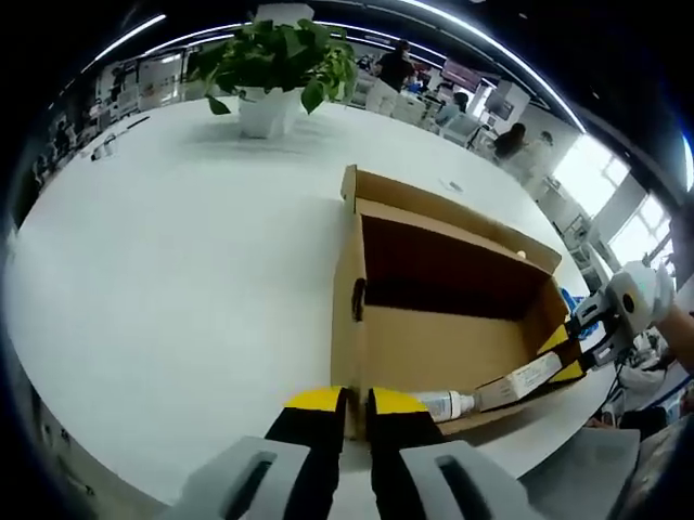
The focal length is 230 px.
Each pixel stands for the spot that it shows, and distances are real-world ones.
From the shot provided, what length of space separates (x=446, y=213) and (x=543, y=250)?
17.4cm

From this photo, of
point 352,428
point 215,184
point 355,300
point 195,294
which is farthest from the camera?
point 215,184

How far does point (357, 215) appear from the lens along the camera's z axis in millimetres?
156

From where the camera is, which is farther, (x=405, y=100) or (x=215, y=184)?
(x=405, y=100)

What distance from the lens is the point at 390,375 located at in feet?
0.632

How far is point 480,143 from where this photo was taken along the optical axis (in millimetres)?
2495

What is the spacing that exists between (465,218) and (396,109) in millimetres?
2761

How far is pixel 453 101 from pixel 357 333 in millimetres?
2979

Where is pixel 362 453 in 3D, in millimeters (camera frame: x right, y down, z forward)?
(4, 140, 149)

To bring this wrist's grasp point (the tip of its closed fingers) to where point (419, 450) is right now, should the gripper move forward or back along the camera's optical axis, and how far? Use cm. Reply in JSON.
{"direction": "back", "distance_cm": 6.7}

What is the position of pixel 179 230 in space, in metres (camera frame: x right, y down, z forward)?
(-0.224, -0.066, 0.217)

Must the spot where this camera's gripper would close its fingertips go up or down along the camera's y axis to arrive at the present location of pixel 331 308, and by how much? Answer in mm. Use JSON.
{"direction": "up", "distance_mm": 25}

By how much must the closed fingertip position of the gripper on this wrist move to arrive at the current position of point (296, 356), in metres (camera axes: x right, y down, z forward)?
(-0.050, 0.014, 0.060)

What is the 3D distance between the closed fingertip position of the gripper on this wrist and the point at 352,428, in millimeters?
35

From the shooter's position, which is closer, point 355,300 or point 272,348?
point 355,300

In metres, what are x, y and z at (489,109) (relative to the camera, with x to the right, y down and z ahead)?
(1.963, -2.569, 2.236)

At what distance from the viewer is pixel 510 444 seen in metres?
0.174

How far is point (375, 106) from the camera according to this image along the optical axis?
2.079 metres

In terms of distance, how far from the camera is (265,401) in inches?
6.10

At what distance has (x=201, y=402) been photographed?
135 mm

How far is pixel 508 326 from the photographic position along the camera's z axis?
0.274 meters

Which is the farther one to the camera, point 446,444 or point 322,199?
point 322,199

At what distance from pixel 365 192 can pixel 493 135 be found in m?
3.669

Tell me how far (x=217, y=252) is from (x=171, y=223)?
0.099 metres

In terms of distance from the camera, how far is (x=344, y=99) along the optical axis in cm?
41.1

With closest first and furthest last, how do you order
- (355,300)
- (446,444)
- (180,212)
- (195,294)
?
(446,444), (355,300), (195,294), (180,212)

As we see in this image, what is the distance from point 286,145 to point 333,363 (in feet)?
1.428
